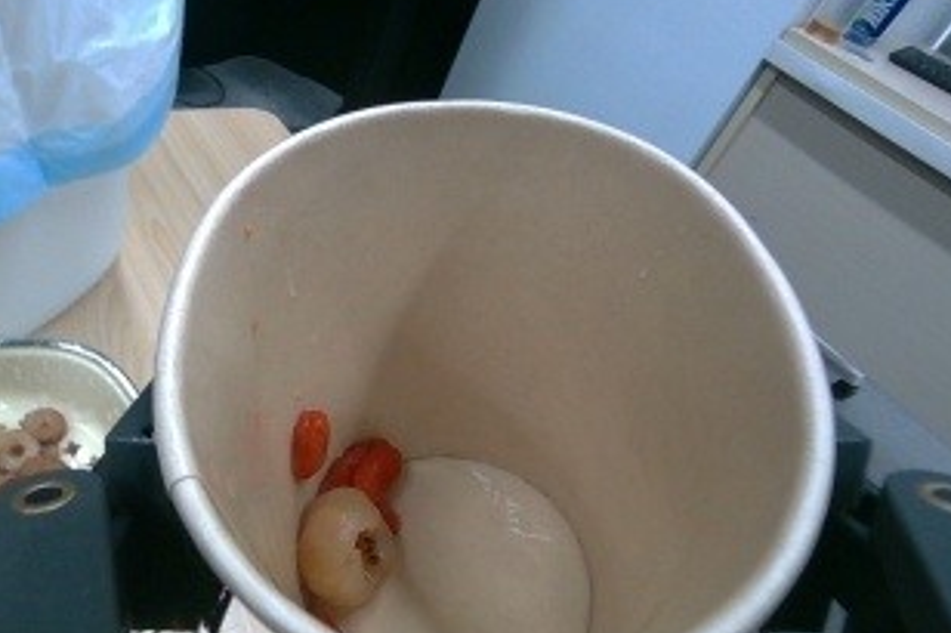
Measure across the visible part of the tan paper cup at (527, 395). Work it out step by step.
Physical size ≈ 7.1 cm
Opposite edges: (155, 395), (825, 395)
Size in pixels = 825 - 155 = 670 px
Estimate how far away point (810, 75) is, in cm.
120.7
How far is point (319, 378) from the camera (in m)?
0.13
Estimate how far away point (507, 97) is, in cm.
175.7
